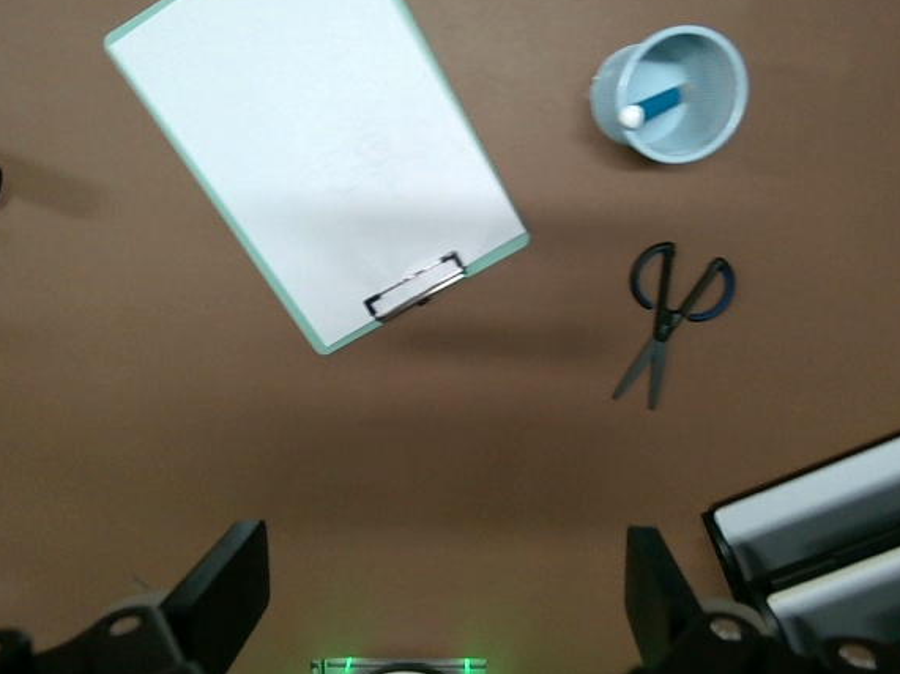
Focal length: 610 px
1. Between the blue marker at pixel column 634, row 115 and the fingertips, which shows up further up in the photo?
the blue marker at pixel column 634, row 115
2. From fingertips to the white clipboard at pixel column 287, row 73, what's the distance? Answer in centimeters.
44 cm
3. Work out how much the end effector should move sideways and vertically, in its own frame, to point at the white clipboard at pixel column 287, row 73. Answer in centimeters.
15 cm left, 22 cm up
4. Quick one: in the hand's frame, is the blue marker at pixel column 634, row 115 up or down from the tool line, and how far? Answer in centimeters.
17 cm up
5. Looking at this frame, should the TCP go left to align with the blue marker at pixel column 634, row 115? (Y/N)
N
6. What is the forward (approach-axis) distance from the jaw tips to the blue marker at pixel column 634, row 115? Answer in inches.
10 in
